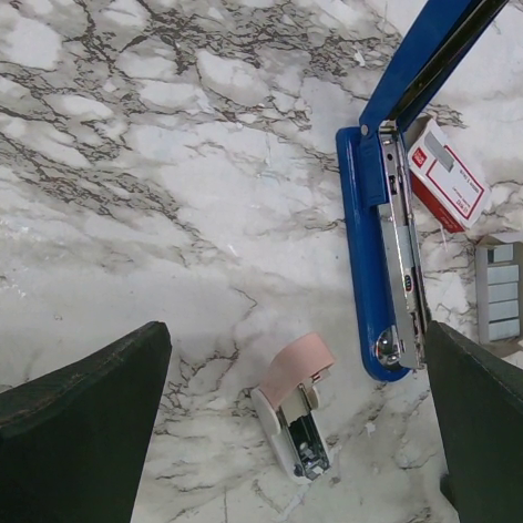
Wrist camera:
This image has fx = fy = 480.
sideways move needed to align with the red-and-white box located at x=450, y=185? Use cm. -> Probably 9.1 centimetres right.
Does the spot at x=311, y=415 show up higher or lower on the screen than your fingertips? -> The spot at x=311, y=415 is lower in the picture.
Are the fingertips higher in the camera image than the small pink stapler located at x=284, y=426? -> Yes.
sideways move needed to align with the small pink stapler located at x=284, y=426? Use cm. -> Probably 1.1 centimetres left.
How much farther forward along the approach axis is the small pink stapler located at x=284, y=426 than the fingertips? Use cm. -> Approximately 1.6 centimetres.
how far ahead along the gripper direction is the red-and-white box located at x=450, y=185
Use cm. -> Approximately 15.3 centimetres.
